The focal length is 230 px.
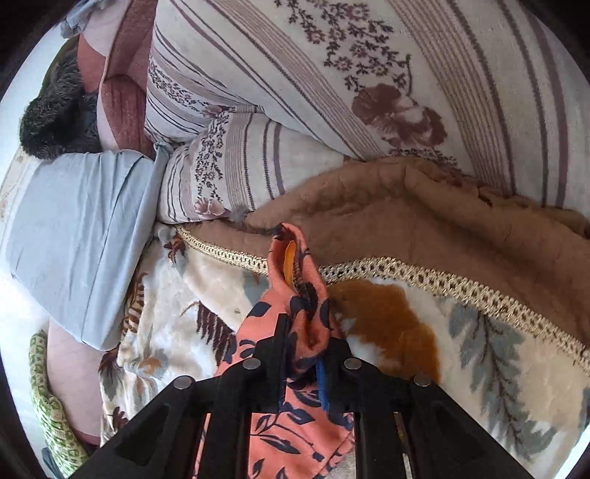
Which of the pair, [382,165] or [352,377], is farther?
[382,165]

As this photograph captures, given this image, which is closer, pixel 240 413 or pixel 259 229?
pixel 240 413

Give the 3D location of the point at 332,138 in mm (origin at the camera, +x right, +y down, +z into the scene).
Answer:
(28, -100, 167)

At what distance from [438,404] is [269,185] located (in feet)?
0.71

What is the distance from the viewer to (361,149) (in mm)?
162

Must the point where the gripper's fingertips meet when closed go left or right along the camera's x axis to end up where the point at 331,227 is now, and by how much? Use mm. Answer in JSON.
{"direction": "right", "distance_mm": 25}

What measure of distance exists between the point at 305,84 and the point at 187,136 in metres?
0.31

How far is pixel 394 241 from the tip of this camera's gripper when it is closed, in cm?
8.2

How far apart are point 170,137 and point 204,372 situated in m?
0.42

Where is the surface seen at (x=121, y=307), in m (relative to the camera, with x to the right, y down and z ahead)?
(-0.299, 0.080, 0.292)

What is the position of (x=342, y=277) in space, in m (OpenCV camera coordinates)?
(0.028, 0.011, 0.147)

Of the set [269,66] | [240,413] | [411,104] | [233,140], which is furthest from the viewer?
[233,140]

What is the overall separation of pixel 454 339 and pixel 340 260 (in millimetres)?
94

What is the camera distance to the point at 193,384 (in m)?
0.07

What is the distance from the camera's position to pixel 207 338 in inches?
8.69

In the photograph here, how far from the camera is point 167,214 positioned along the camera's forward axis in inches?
12.54

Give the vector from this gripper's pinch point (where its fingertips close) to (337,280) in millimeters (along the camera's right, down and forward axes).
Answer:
(24, -23, 18)

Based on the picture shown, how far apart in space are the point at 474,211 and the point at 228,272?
0.712ft

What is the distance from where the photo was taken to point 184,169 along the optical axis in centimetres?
28.0

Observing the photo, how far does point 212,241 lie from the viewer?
0.25 meters

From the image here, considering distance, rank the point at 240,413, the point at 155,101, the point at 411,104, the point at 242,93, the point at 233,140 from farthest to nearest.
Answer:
the point at 155,101 → the point at 233,140 → the point at 242,93 → the point at 411,104 → the point at 240,413

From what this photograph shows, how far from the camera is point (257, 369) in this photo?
2.94 inches

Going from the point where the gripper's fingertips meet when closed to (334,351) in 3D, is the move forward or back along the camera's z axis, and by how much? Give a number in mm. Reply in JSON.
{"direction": "back", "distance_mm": 41}

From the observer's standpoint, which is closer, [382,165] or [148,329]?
[382,165]

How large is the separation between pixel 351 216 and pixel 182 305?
234mm

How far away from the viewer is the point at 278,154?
205 millimetres

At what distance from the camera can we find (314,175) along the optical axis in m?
0.19
